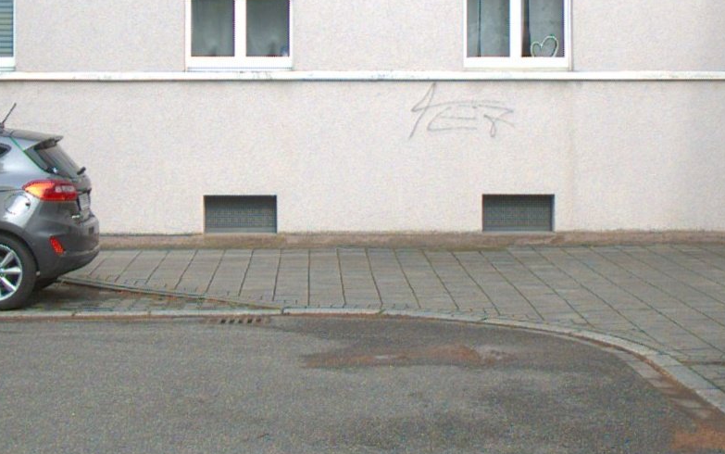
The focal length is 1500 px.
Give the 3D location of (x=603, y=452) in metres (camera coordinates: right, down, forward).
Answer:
(1.10, 0.98, 6.96)

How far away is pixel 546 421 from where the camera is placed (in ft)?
24.9

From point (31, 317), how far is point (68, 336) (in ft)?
4.58

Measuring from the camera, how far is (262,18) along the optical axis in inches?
646

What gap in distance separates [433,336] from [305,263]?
4568 mm

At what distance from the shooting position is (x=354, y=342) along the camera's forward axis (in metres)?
10.2

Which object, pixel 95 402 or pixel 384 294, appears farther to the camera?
pixel 384 294

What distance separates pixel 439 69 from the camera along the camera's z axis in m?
16.2

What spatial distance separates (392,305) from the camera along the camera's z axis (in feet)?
39.7

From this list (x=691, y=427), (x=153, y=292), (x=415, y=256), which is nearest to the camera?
(x=691, y=427)

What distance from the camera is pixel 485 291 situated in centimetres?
1289

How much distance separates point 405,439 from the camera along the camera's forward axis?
7.28 m

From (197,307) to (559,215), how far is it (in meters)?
5.43

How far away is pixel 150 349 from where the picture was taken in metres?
9.93

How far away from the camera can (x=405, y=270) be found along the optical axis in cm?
1439

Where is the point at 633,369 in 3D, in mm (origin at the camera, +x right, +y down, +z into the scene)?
(1686, 838, 9422)

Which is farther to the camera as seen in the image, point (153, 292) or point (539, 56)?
point (539, 56)

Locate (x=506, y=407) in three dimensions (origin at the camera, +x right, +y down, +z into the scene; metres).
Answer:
(0.75, 0.89, 7.95)

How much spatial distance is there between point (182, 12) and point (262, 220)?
2329 millimetres

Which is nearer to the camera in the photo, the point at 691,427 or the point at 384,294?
the point at 691,427

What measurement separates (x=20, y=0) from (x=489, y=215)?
18.3ft

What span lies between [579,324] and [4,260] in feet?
15.3

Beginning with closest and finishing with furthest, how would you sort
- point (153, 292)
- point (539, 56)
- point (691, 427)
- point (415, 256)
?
point (691, 427), point (153, 292), point (415, 256), point (539, 56)
